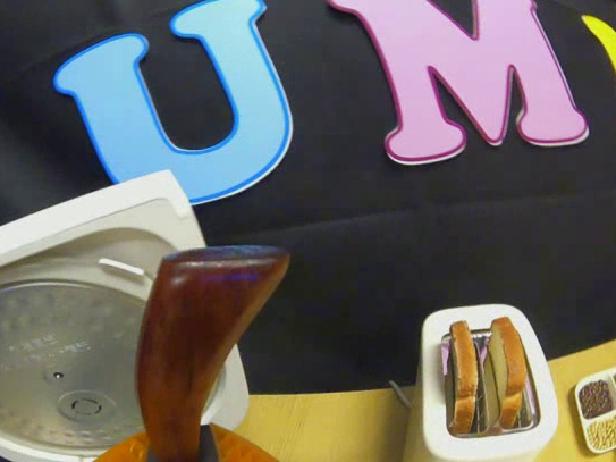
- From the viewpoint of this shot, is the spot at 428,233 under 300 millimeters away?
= no
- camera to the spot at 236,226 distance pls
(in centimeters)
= 50.8
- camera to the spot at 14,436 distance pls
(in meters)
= 0.177
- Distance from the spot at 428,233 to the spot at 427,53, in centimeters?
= 28.3
